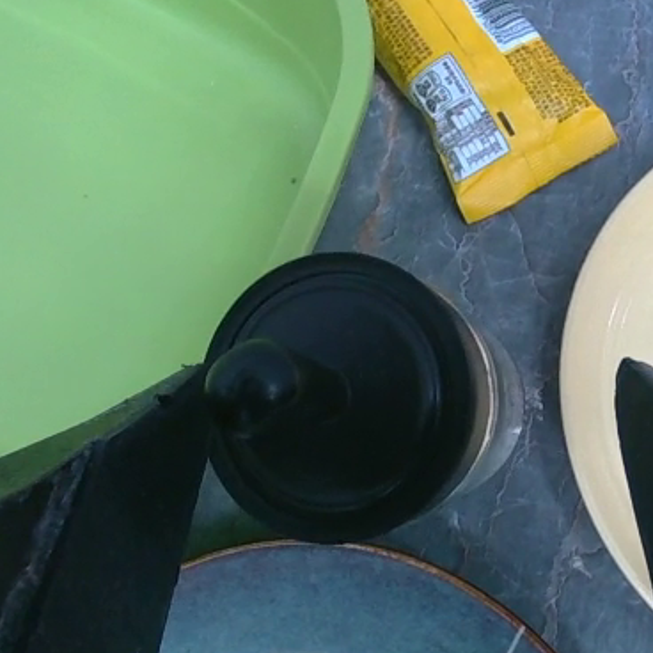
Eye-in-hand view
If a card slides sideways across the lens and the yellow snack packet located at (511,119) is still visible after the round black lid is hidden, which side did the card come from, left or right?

Left.

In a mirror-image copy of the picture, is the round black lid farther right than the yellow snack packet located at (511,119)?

Yes.

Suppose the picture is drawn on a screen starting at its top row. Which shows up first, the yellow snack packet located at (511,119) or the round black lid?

The yellow snack packet.

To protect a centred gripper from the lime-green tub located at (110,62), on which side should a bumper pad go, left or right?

Left.

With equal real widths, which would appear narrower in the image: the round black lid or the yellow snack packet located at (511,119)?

The yellow snack packet.

